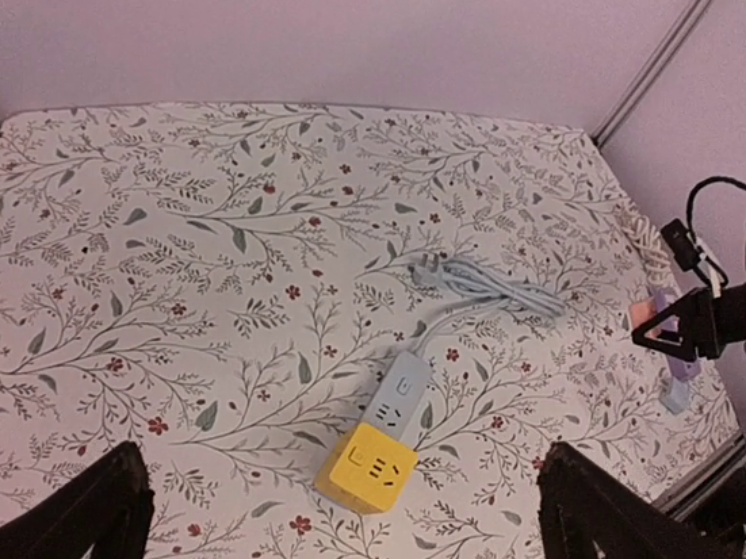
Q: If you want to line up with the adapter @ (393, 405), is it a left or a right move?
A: Right.
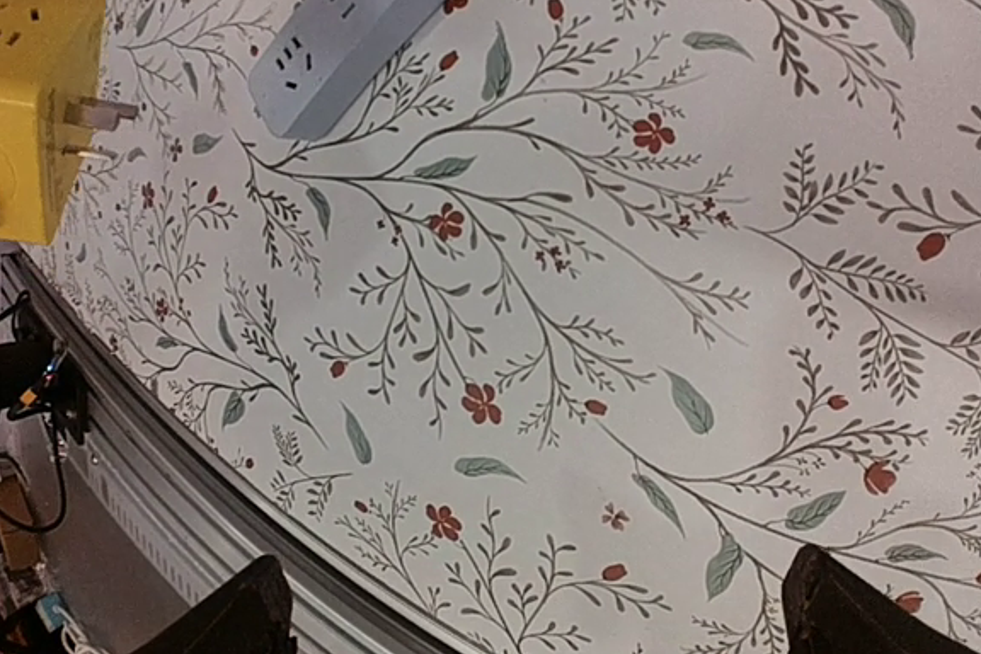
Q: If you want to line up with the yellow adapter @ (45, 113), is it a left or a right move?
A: Left.
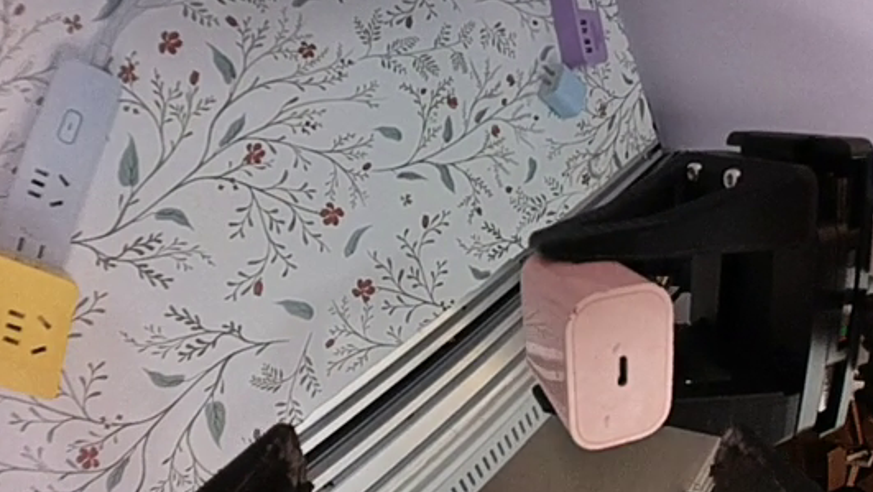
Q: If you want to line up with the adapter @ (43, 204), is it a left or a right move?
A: Left.
